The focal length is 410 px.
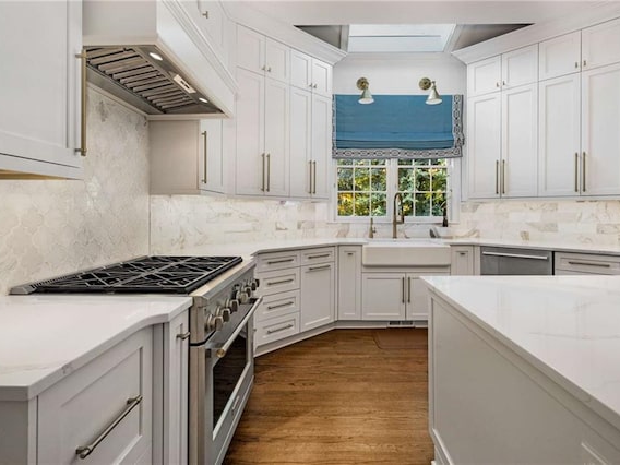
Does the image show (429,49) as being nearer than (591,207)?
No

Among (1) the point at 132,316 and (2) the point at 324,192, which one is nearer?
(1) the point at 132,316

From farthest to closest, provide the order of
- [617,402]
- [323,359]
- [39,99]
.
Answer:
[323,359] → [39,99] → [617,402]

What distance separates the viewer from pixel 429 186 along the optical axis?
466cm

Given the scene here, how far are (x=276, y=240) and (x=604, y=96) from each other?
120 inches

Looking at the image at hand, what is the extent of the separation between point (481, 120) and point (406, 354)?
95.4 inches

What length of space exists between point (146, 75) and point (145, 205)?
0.95 metres

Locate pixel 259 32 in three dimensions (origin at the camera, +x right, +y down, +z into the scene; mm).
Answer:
(-427, -1691, 3490)

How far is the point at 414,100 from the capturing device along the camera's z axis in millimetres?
4497

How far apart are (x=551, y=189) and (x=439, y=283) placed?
101 inches

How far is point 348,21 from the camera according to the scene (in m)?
3.49

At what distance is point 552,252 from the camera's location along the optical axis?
3205mm

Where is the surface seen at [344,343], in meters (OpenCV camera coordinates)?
(0.30, 0.98, 3.63)

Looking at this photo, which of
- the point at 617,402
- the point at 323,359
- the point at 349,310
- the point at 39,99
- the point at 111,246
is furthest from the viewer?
the point at 349,310

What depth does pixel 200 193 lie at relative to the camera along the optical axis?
8.22 feet

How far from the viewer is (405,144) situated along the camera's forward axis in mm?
4492

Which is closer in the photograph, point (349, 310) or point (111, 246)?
point (111, 246)

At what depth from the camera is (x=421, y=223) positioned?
465 cm

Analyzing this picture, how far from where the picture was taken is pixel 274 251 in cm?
324

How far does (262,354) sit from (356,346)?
813mm

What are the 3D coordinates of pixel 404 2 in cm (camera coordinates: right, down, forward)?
(73, -178, 317)

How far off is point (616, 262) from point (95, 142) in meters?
3.38

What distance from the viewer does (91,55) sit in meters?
1.48
